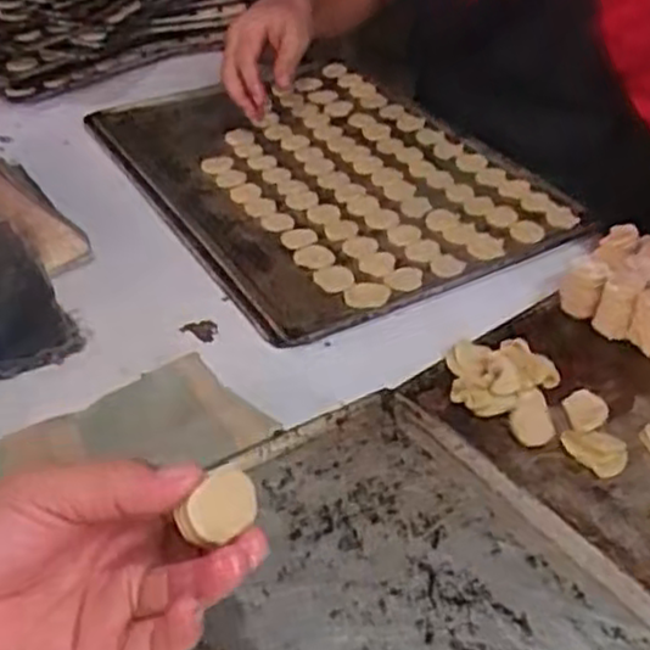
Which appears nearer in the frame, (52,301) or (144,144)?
(52,301)

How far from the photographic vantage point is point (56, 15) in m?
0.927

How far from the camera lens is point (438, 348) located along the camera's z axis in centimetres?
66.2

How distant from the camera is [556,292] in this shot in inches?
28.00

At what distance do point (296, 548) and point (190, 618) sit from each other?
17.0 centimetres

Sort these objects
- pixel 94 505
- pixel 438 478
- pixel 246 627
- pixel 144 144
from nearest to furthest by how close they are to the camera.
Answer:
pixel 94 505
pixel 246 627
pixel 438 478
pixel 144 144

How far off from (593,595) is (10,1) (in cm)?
80.8

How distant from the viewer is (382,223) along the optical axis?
795mm

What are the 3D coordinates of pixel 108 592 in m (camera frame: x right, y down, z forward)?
(-0.087, 0.108, 0.357)

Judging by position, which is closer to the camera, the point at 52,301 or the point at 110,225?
the point at 52,301

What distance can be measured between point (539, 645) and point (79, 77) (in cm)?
88.6

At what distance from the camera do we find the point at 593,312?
68.6 cm

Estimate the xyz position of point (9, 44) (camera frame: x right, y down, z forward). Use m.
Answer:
(-0.338, -0.301, 0.932)

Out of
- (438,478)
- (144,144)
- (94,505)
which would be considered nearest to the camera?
(94,505)

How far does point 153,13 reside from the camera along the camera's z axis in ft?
3.437

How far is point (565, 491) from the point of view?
555 mm

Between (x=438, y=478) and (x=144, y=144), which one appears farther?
(x=144, y=144)

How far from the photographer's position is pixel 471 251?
76.0 cm

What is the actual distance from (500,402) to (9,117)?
66.3 centimetres

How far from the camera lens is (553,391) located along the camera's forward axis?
0.628 metres

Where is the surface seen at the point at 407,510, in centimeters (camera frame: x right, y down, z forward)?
(4.8, 10.8, 50.6)

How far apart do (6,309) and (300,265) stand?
239 mm

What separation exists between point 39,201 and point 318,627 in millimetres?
520
